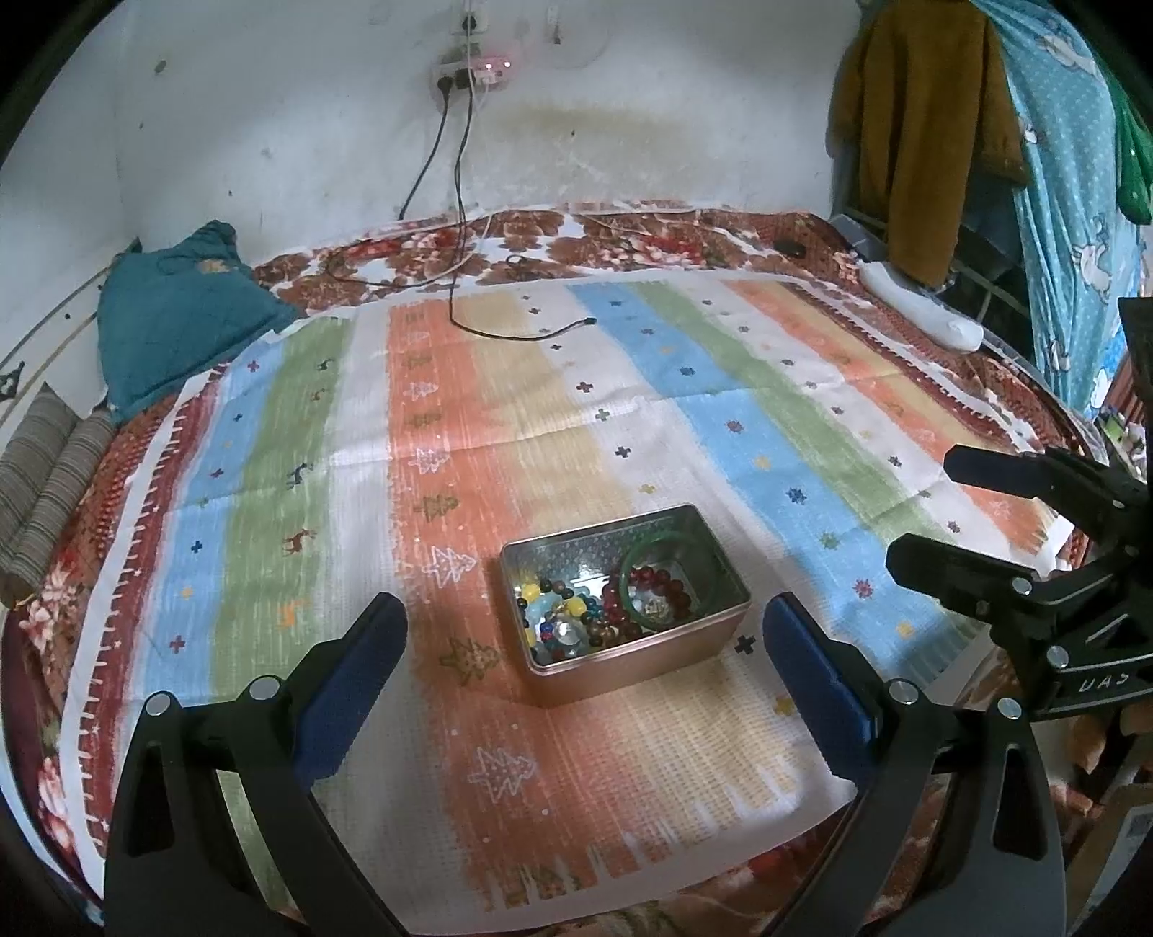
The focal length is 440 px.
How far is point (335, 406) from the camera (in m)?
0.471
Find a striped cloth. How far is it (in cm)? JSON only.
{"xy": [505, 404], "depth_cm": 49.0}
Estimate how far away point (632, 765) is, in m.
0.226
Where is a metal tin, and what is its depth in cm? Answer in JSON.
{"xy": [710, 635], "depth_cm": 25.6}
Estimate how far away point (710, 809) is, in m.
0.196
